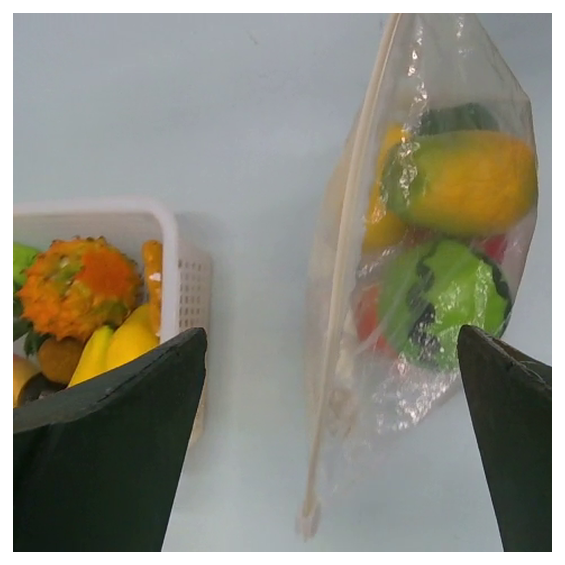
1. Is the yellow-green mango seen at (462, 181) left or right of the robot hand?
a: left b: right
b: right
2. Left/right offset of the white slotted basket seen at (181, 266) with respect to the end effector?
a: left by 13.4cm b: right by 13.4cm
a: left by 13.4cm
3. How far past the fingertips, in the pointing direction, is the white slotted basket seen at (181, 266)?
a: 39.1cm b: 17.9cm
b: 17.9cm
